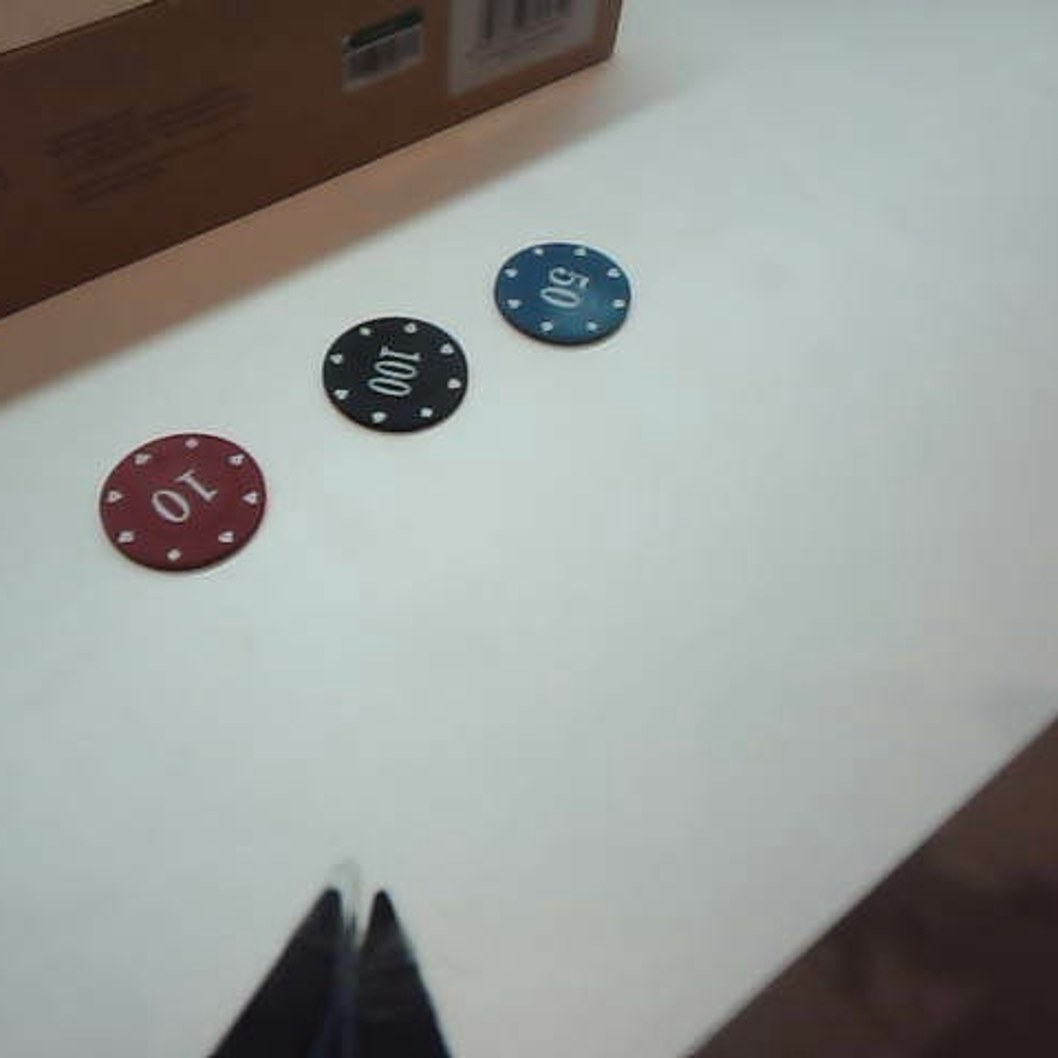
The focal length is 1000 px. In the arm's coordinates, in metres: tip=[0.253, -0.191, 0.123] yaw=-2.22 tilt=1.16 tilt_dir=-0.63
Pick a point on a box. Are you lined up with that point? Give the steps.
Box: at (58, 179)
Spot straight below the gripper: below the image
Error right in the image: about -0.094 m
Error up in the image: about 0.193 m
Image right, in the arm's axes = (cos(yaw), sin(yaw)) = (cos(-2.22), sin(-2.22)) = (-0.605, -0.797)
Image up, in the arm's axes = (-sin(yaw), cos(yaw)) = (0.797, -0.605)
Move = error right * image right + error up * image up = -0.094 * (-0.605, -0.797) + 0.193 * (0.797, -0.605) = (0.211, -0.042) m
Target = tip + move = (0.253, -0.191) + (0.211, -0.042) = (0.464, -0.233) m
Length of the move = sqrt(0.211^2 + (-0.042)^2) = 0.215 m
Lined up (within 0.02 m)? 0.215 >= 0.02, so no
